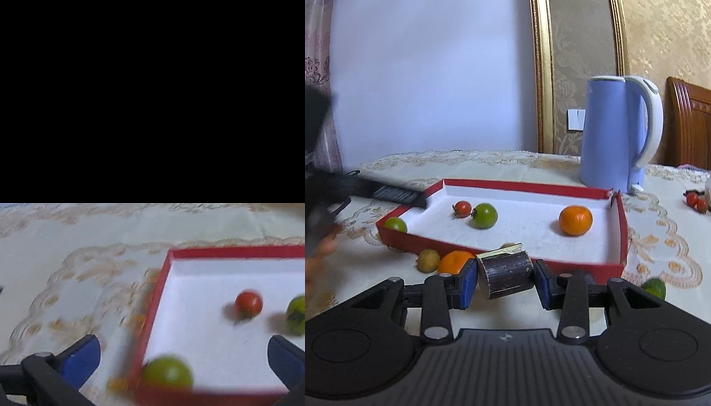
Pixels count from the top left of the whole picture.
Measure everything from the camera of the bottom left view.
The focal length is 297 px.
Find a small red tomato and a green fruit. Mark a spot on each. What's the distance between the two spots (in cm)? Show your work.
Small red tomato: pixel (249, 303), depth: about 25.9 cm
Green fruit: pixel (168, 372), depth: about 18.9 cm
Offset in the image plane: about 7.8 cm
Depth offset = 25.9 - 18.9 = 7.0 cm
Straight-line distance = sqrt(offset in the image plane^2 + depth offset^2) = sqrt(7.8^2 + 7.0^2) = 10.5 cm
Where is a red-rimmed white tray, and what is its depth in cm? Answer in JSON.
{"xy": [284, 251], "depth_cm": 32.1}
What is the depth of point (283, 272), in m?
0.327
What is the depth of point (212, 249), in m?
0.330
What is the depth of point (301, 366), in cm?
9.7
